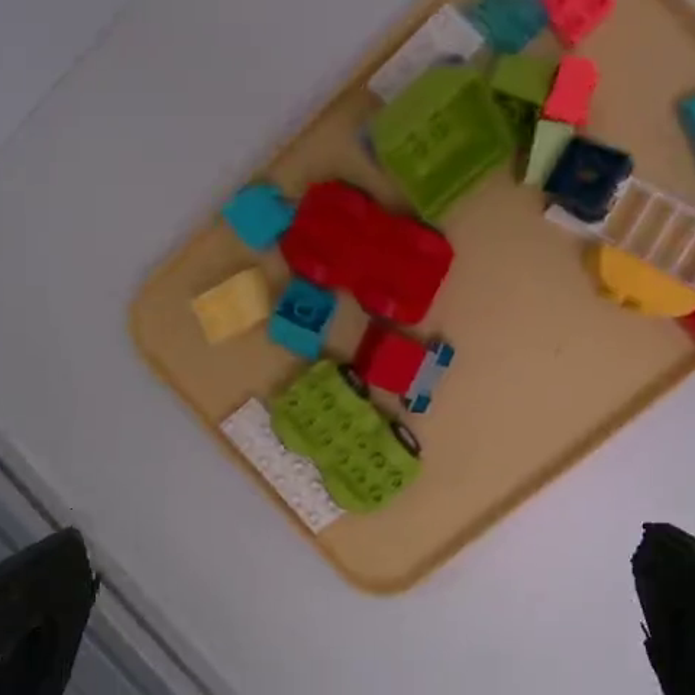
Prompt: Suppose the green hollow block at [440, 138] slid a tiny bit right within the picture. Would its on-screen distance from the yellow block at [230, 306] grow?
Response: yes

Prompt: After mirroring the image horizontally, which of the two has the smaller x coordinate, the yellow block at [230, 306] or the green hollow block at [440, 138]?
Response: the green hollow block

